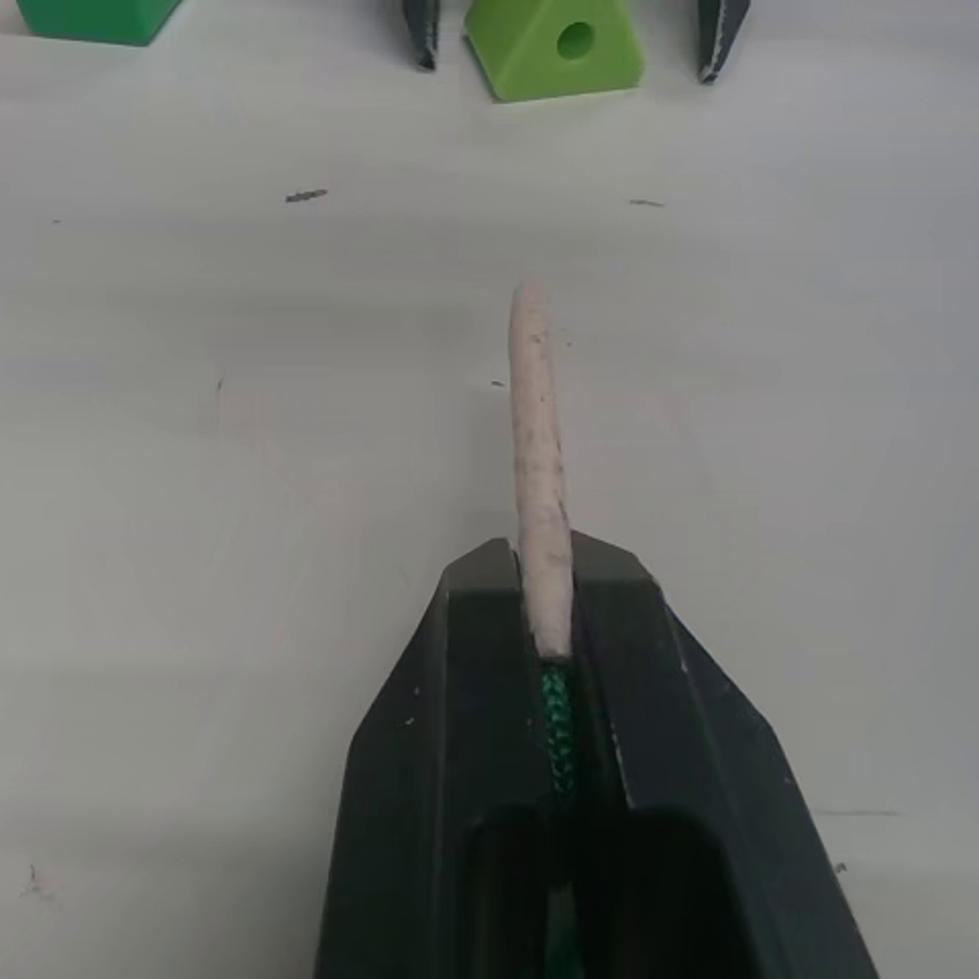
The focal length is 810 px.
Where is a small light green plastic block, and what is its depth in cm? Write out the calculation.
Position in the image: (543, 49)
Edges: (474, 50), (639, 50)
Apparent span = 639 - 474 = 165 px
Actual span: about 3.4 cm
Distance from the camera = focal length * actual span / apparent span = 810 * 3.4 / 165 = 16.7 cm
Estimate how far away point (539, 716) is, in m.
0.063
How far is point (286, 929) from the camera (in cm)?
8.1
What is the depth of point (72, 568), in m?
0.103
